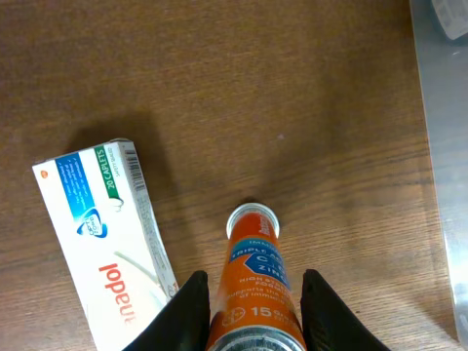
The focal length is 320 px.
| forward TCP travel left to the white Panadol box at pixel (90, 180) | 3.5 inches |
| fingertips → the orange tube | 0.8 inches |
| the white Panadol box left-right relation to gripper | left |
